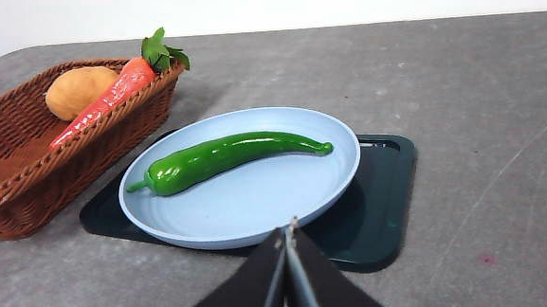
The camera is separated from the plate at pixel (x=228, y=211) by 34 centimeters.
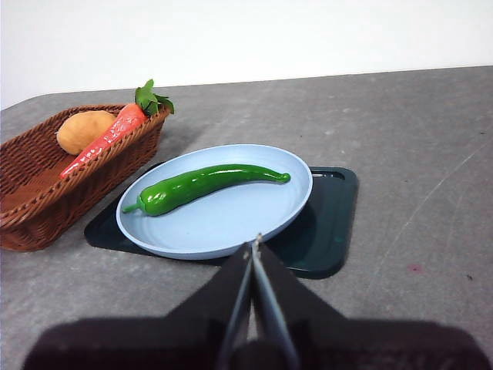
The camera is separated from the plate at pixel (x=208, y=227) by 34 centimeters.
